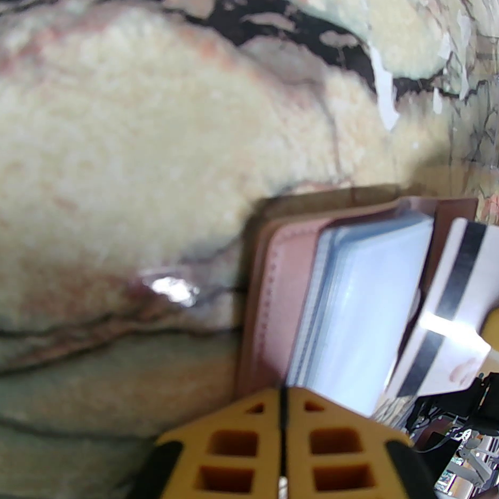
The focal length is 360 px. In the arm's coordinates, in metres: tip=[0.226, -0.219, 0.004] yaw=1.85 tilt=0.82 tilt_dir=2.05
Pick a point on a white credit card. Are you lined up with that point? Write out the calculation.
White credit card: pixel (475, 277)
Going straight down, the gripper lands at: (262, 388)
Error right in the image ≈ 0.088 m
Error up in the image ≈ 0.011 m
Image right, in the arm's axes = (cos(yaw), sin(yaw)) = (cos(1.85), sin(1.85)) = (-0.276, 0.961)
Image up, in the arm's axes = (-sin(yaw), cos(yaw)) = (-0.961, -0.276)
Move = error right * image right + error up * image up = 0.088 * (-0.276, 0.961) + 0.011 * (-0.961, -0.276) = (-0.035, 0.082) m
Target = tip + move = (0.226, -0.219) + (-0.035, 0.082) = (0.191, -0.137) m
Length of the move = sqrt((-0.035)^2 + 0.082^2) = 0.089 m
Lined up (within 0.02 m)? 0.089 >= 0.02, so no
